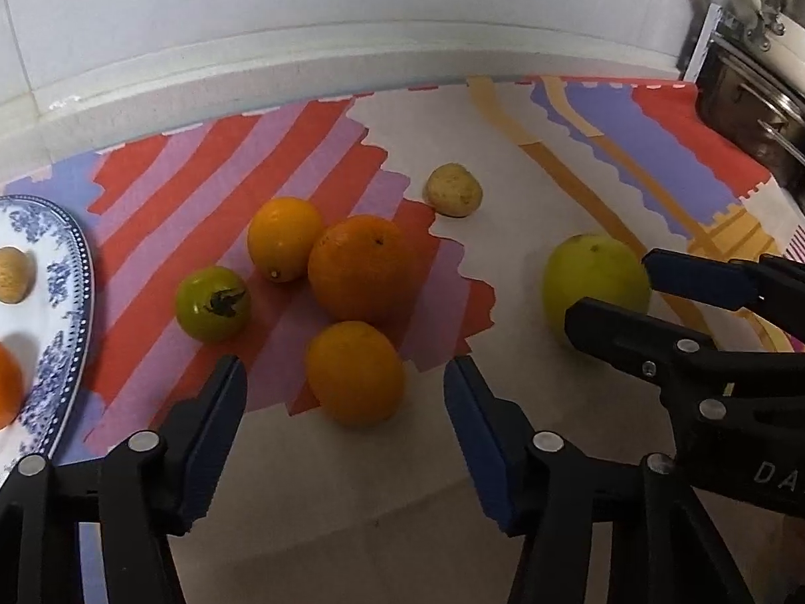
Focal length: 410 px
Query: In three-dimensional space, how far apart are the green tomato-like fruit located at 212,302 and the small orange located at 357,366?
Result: 6cm
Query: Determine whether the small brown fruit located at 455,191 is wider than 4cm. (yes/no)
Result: No
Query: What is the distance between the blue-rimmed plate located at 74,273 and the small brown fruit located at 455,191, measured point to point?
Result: 19cm
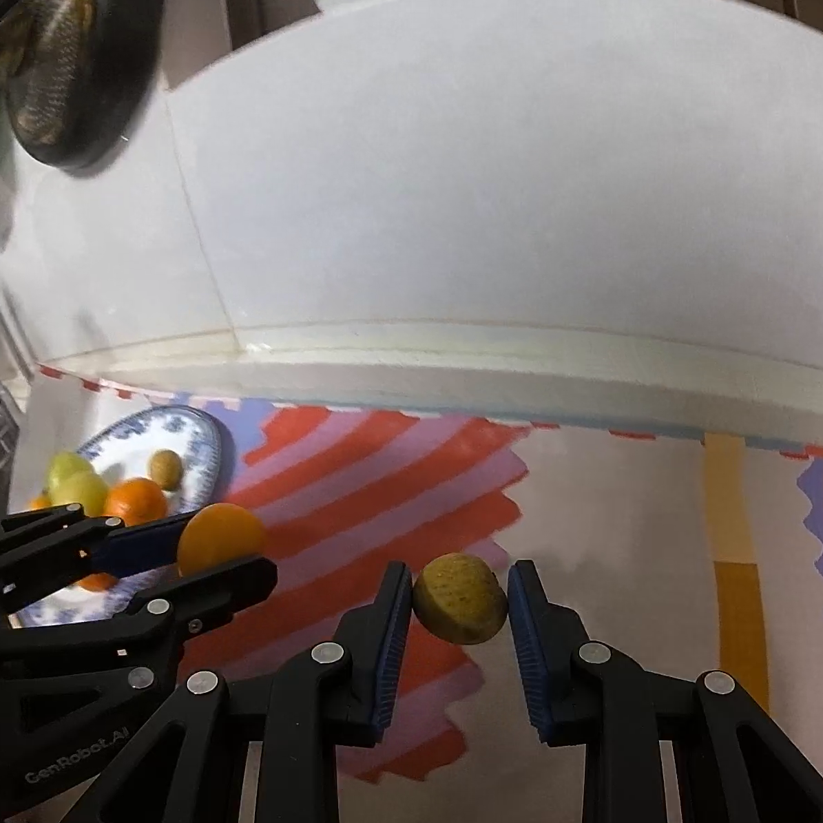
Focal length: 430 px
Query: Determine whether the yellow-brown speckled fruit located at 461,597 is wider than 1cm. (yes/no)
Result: Yes
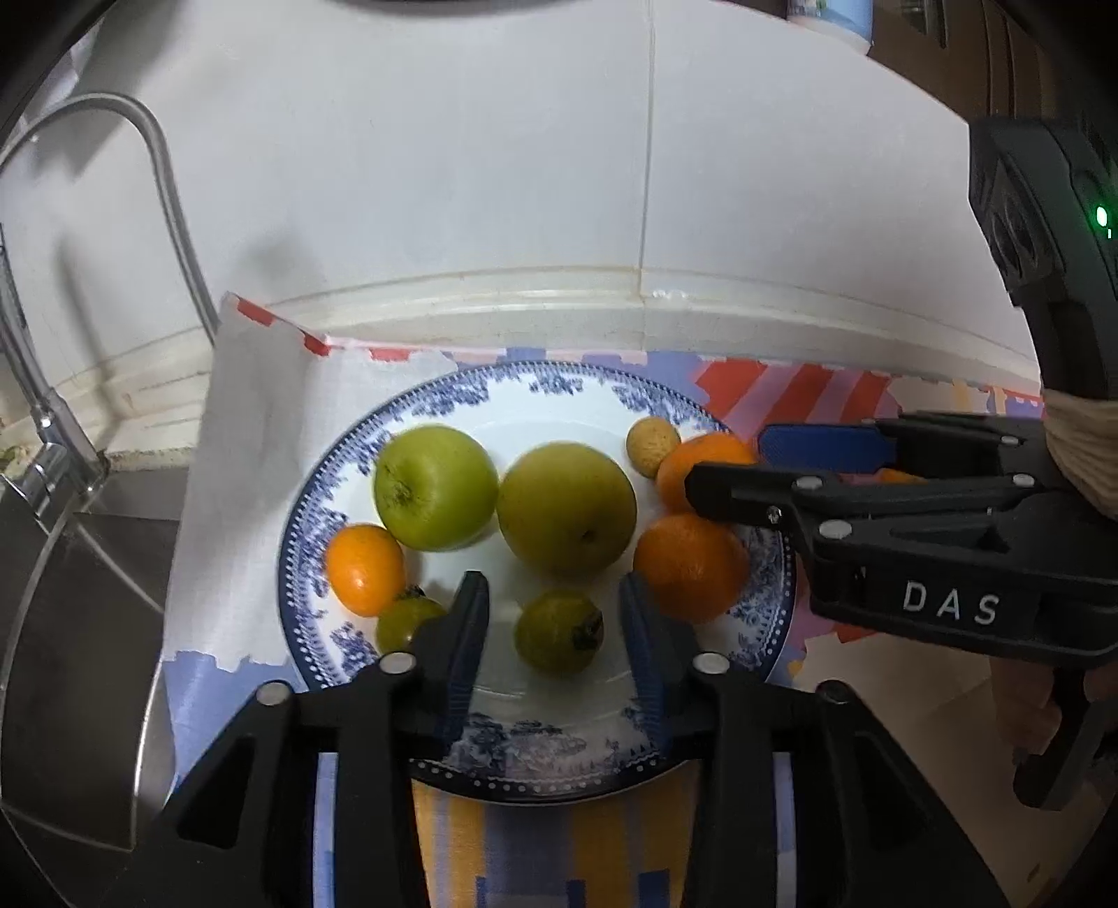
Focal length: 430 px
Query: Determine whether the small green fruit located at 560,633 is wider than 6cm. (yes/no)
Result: No
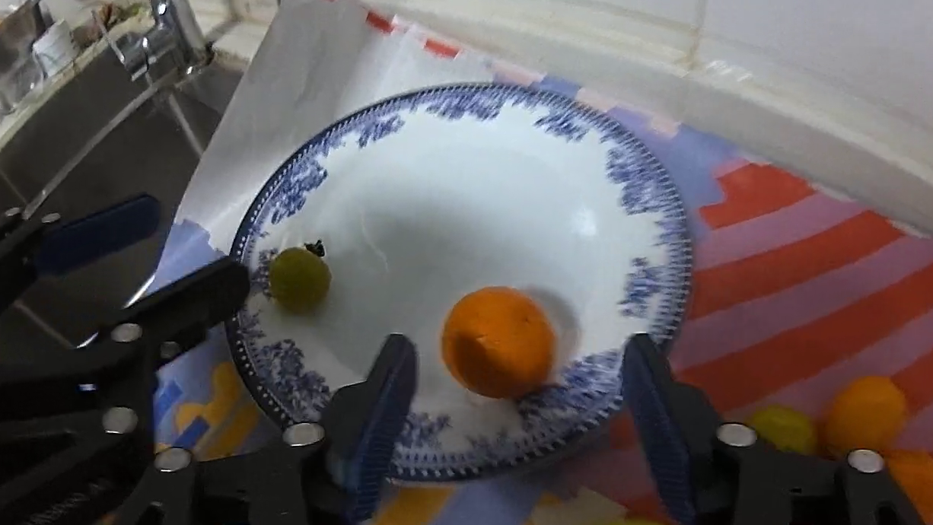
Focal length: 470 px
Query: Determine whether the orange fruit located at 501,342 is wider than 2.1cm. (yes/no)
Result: Yes
